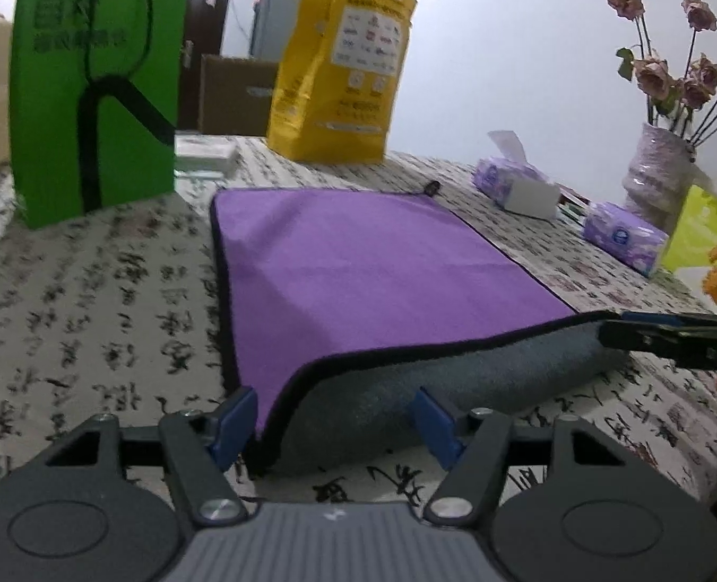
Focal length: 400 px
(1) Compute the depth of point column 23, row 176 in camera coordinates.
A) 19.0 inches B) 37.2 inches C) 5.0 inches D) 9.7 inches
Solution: D
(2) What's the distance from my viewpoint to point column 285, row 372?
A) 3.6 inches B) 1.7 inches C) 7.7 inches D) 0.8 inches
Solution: C
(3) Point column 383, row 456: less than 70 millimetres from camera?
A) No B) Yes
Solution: A
